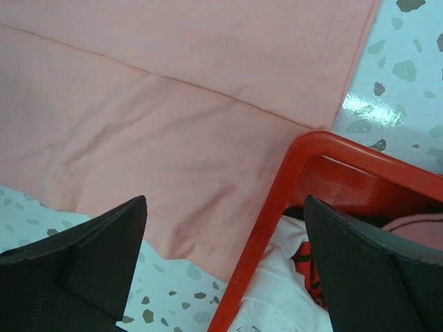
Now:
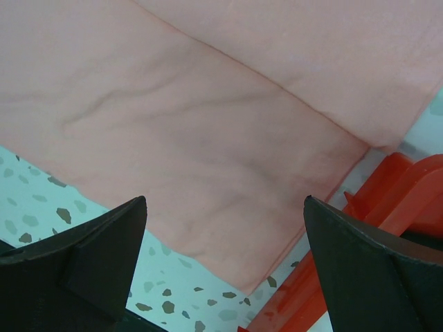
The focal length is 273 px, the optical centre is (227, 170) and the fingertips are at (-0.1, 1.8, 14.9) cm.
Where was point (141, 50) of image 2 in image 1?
[124, 91]
